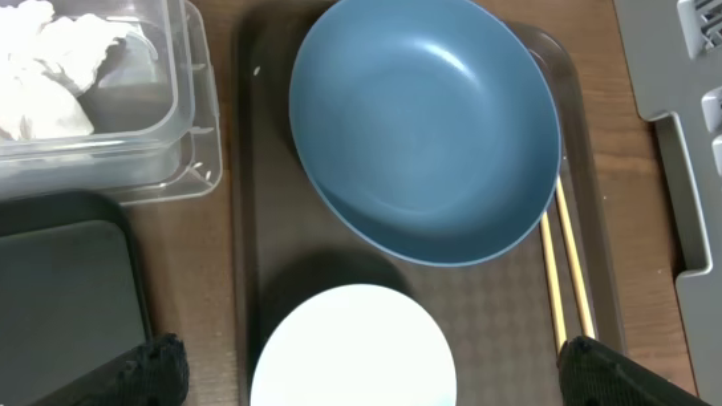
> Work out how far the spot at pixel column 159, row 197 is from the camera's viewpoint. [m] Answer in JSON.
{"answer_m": 0.274}
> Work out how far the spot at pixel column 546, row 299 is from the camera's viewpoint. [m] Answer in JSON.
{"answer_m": 0.346}
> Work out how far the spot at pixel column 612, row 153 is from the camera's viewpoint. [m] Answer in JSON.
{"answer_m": 0.402}
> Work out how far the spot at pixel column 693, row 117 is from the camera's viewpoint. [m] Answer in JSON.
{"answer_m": 0.373}
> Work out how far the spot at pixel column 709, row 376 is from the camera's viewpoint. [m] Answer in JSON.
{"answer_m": 0.365}
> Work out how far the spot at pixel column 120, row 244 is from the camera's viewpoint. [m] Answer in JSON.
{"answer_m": 0.263}
